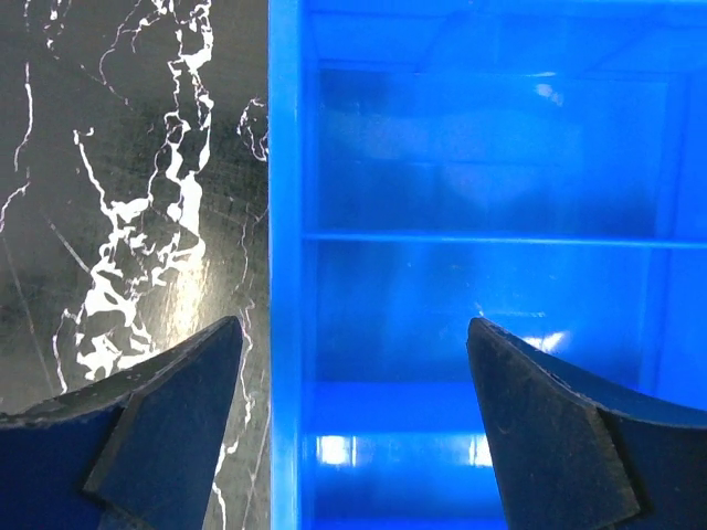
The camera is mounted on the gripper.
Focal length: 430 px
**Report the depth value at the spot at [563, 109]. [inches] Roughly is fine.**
About 9 inches from the camera.

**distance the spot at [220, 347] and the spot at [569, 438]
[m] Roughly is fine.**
0.09 metres or so.

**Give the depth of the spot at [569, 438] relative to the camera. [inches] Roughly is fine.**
It's 3 inches away.

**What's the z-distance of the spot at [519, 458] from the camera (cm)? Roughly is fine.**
10 centimetres or so.

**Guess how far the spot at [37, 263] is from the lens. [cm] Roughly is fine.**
Roughly 23 centimetres.

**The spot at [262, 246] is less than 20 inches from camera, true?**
Yep.

